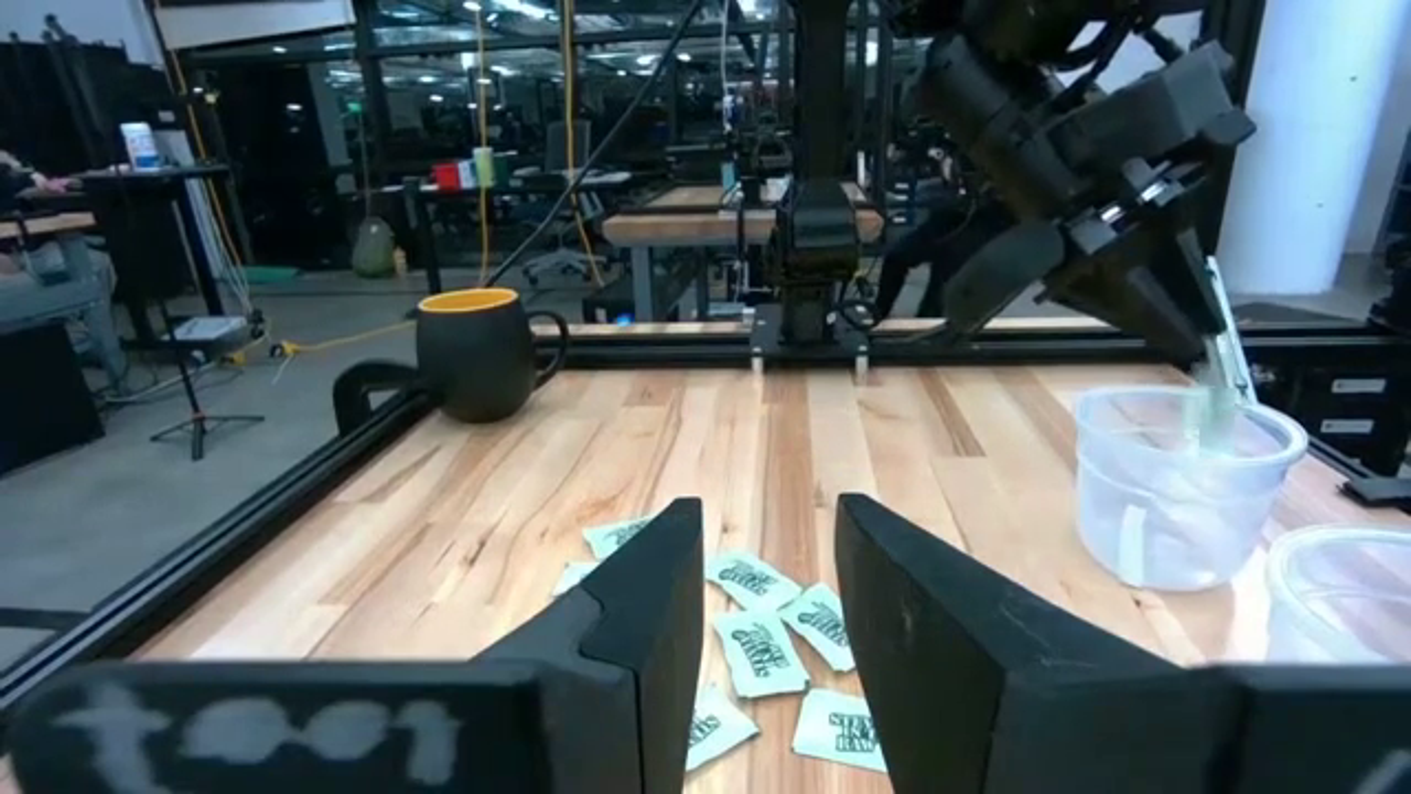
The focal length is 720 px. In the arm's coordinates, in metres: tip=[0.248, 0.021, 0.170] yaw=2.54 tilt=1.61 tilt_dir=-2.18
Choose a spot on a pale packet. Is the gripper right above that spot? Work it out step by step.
Pale packet: pixel (761, 658)
Going straight down, the gripper lands: below the picture
Gap right in the picture ~ 0.007 m
Gap up in the picture ~ 0.190 m
Picture right, in the arm's axes = (cos(yaw), sin(yaw)) = (cos(2.54), sin(2.54)) = (-0.824, 0.566)
Picture up, in the arm's axes = (-sin(yaw), cos(yaw)) = (-0.566, -0.824)
Move = gap right * picture right + gap up * picture up = 0.007 * (-0.824, 0.566) + 0.190 * (-0.566, -0.824) = (-0.113, -0.153) m
Target = tip + move = (0.248, 0.021) + (-0.113, -0.153) = (0.135, -0.132) m
Length of the move = sqrt((-0.113)**2 + (-0.153)**2) = 0.190 m
Lined up (within 0.02 m)? 0.190 >= 0.02, so no
